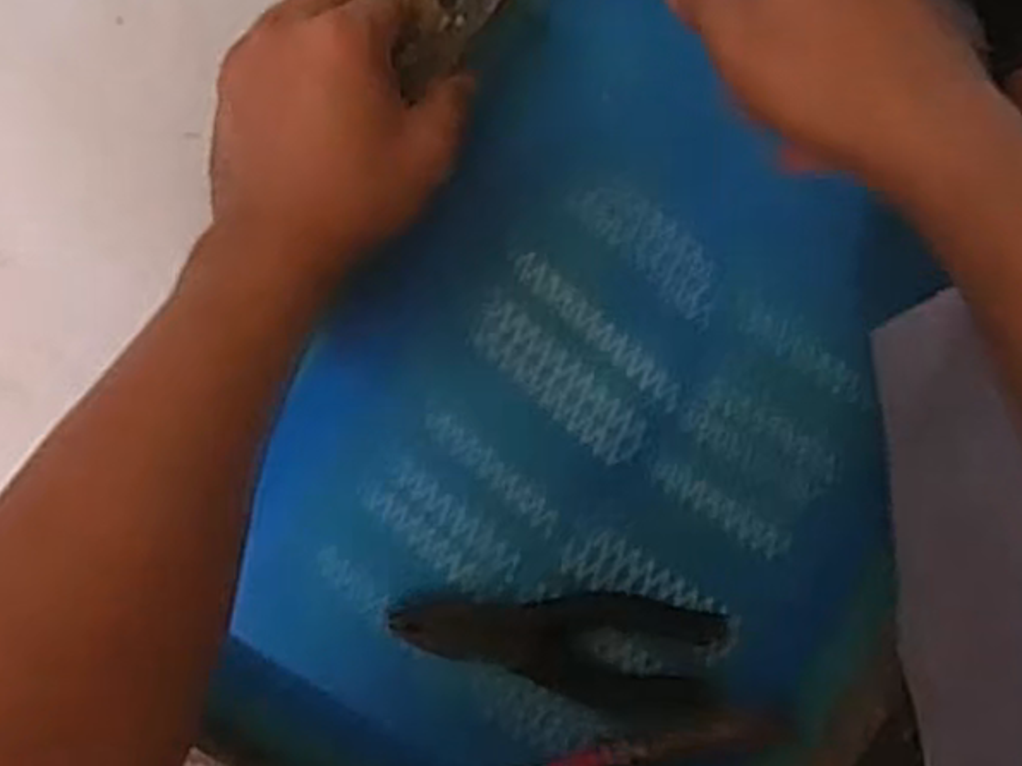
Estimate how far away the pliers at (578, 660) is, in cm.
57.2
